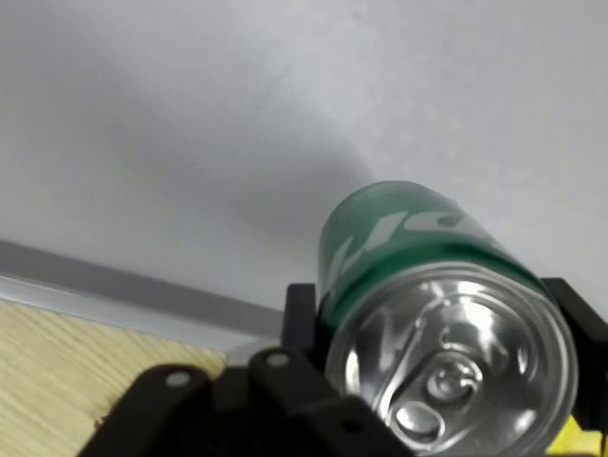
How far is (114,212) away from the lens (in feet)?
0.899

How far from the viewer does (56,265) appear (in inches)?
10.69

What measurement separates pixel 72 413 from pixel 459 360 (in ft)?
0.716

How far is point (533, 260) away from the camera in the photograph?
0.305 m

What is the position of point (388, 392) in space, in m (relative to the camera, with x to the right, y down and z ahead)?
(0.019, 0.037, 0.142)

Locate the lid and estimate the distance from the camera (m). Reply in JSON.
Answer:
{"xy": [454, 364], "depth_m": 0.141}

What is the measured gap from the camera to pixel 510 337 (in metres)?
0.139

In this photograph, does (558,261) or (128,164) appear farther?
(558,261)

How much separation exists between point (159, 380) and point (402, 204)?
9.4 centimetres

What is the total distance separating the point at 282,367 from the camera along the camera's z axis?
11.7cm

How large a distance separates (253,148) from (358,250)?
0.413 feet

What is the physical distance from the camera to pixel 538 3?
0.277 meters

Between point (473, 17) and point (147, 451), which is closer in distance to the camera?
point (147, 451)

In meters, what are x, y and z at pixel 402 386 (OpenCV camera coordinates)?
(0.022, 0.036, 0.141)

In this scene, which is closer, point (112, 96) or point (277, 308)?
point (112, 96)

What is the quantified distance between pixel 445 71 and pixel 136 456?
0.747ft

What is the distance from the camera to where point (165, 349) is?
294mm

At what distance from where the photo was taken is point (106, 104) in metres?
0.264
